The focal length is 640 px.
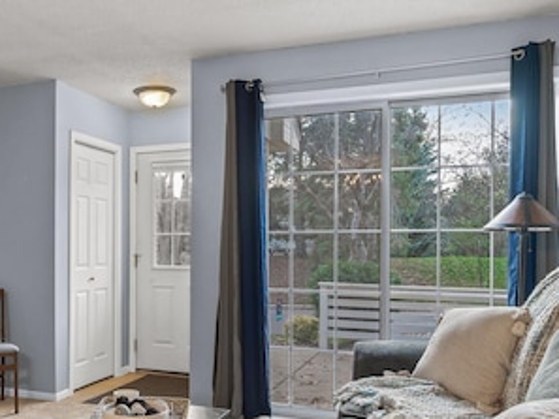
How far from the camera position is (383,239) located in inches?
167

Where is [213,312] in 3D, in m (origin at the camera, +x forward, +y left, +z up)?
(4.35, 0.46, -0.71)

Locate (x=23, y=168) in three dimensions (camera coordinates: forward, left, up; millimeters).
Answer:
(4880, 2046, 339)

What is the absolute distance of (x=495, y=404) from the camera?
104 inches

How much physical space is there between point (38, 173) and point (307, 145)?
2109mm

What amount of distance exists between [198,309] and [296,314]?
0.67 meters

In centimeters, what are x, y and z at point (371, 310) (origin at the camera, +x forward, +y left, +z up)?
(424, -57, -66)

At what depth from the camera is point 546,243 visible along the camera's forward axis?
3817 mm

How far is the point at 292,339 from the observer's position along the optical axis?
14.4 ft

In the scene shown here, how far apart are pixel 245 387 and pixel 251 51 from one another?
2.25m

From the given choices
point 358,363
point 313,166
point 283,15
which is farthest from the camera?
point 313,166

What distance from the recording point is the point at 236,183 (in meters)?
4.25

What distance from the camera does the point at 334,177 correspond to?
4.38m

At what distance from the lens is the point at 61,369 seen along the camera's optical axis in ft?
15.6

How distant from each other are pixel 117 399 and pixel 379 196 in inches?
98.1

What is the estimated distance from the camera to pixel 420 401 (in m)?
2.60

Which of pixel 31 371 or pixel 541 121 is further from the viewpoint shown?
pixel 31 371

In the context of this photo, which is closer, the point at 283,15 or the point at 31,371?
the point at 283,15

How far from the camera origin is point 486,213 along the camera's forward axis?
4124mm

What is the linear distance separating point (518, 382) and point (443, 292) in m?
1.63

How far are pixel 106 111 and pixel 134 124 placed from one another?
1.41 feet

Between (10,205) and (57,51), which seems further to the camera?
(10,205)

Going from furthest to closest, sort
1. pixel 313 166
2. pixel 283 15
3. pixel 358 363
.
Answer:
pixel 313 166 > pixel 283 15 > pixel 358 363
